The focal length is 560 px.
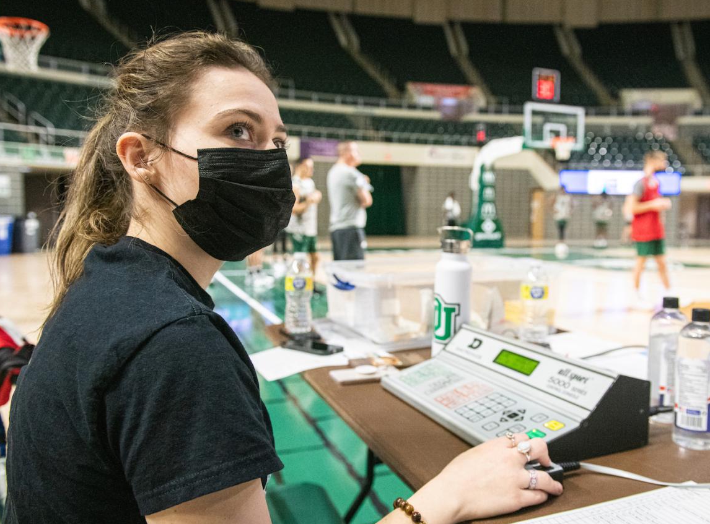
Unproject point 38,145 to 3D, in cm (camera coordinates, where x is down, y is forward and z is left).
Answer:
(-247, 1182, 673)

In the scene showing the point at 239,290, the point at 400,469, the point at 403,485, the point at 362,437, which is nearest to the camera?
the point at 400,469

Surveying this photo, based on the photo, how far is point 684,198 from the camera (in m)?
19.3

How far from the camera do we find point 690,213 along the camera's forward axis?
1952cm

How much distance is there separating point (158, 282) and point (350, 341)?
1.10 metres

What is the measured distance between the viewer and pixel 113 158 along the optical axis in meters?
0.83

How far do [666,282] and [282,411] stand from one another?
15.2ft

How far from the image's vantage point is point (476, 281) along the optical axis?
1756 millimetres

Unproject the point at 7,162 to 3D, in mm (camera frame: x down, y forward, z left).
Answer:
(-2067, 11532, 7206)

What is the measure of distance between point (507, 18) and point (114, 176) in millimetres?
19883

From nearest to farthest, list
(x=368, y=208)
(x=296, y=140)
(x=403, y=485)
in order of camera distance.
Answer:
1. (x=403, y=485)
2. (x=296, y=140)
3. (x=368, y=208)

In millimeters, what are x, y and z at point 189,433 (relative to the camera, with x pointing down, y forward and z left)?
(161, 519, 156)

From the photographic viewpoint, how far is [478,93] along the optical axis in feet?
63.4

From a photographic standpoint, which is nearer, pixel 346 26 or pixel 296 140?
pixel 296 140

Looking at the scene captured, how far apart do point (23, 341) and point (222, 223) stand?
827 millimetres

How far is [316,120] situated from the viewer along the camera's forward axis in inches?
677

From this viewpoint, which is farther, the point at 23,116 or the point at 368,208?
the point at 368,208

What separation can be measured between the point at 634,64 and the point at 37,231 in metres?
19.8

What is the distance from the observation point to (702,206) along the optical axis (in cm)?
1932

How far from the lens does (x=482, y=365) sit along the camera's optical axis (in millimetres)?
1086

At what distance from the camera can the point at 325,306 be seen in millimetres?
4859

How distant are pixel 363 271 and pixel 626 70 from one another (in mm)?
21717

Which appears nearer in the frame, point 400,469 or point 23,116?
point 400,469
